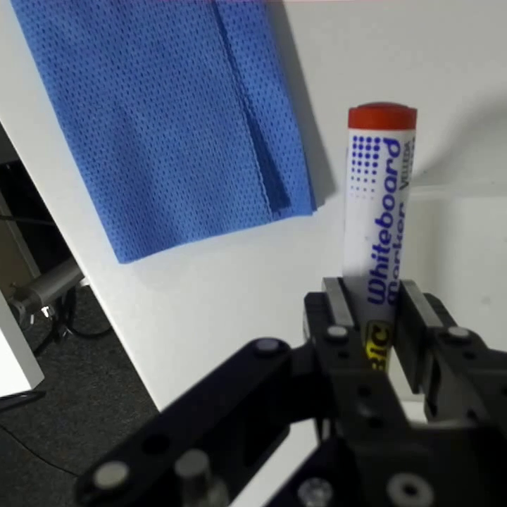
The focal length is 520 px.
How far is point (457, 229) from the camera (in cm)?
30.1
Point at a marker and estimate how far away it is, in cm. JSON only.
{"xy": [380, 120], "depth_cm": 14.0}
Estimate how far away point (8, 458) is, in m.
1.709
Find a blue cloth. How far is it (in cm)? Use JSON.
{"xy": [160, 69], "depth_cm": 28.1}
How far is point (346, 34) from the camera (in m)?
0.270
